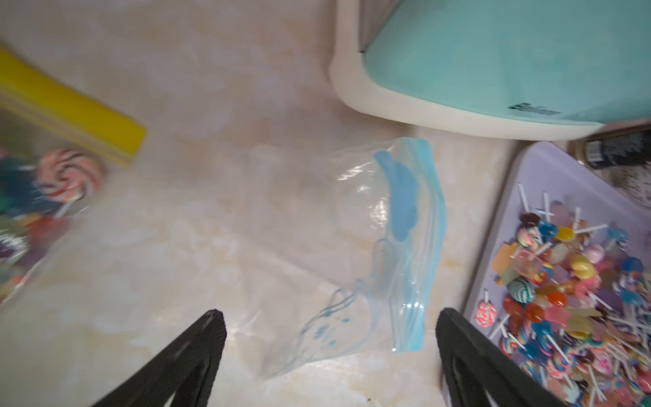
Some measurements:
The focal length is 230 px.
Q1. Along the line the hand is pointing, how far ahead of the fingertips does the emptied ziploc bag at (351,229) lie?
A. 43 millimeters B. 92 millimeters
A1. B

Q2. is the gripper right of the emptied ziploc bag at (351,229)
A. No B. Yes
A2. A

